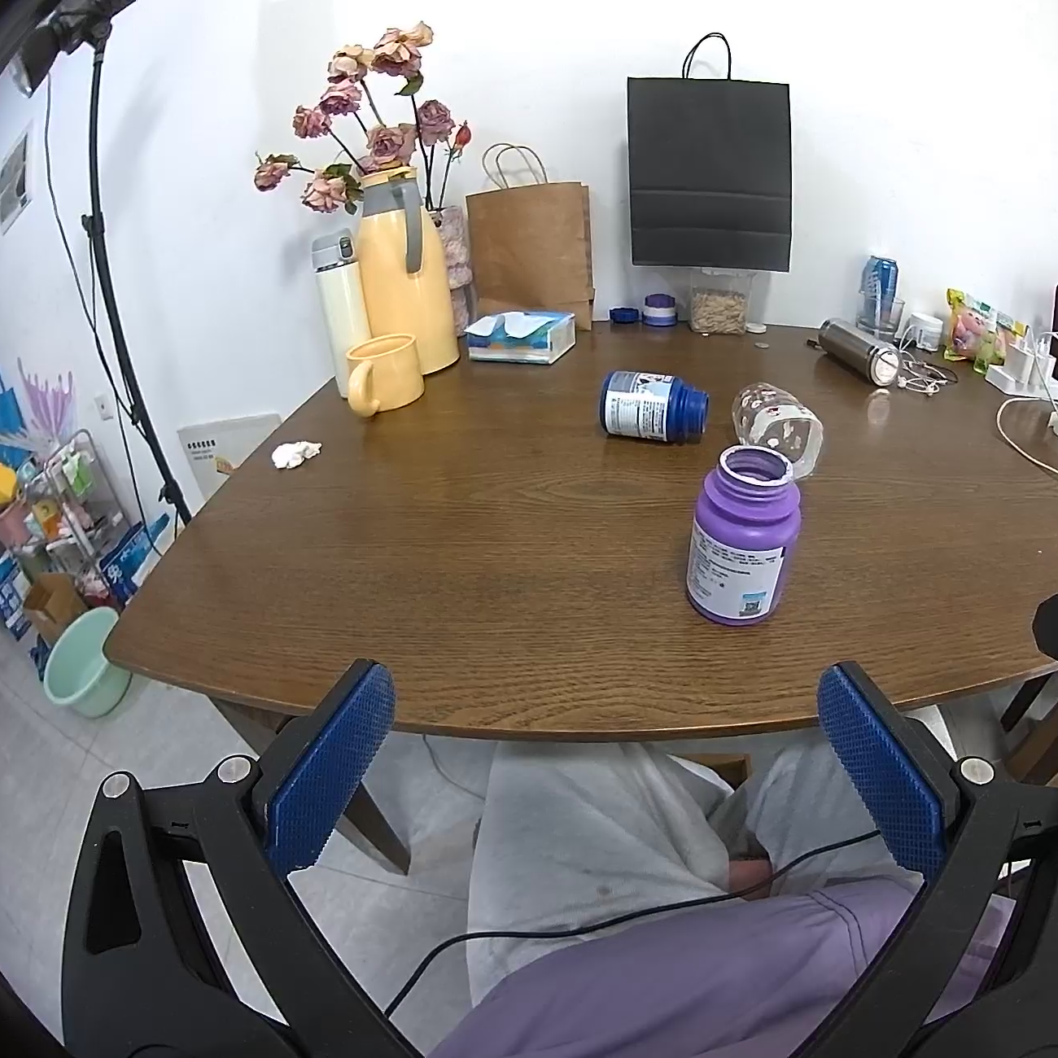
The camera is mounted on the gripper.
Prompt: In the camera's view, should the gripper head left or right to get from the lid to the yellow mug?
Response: Left

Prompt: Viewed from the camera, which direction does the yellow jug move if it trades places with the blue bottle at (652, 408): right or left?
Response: Right

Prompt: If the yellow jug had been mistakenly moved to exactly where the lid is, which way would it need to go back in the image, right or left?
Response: Left

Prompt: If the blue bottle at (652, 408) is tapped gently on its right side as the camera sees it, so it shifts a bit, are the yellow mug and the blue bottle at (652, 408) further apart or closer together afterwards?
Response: Closer together

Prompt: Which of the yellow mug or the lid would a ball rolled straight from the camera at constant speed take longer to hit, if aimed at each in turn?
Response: The lid

